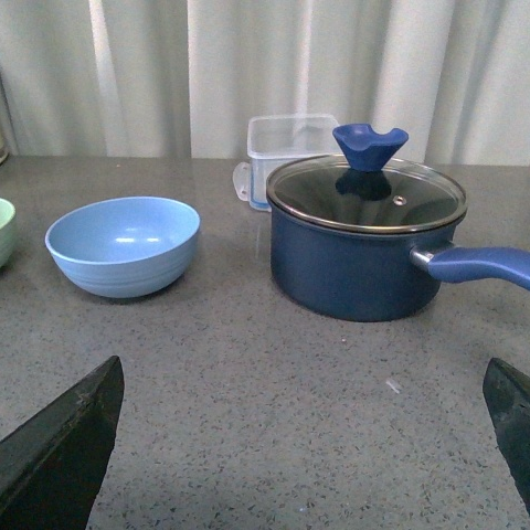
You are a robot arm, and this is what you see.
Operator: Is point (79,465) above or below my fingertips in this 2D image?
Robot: Below.
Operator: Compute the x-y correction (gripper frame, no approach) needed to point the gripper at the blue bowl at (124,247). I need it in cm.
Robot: 14.6cm to the left, then 13.5cm down.
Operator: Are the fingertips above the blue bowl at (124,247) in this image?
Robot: No.
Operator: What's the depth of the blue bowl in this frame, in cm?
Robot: Approx. 44.8cm.
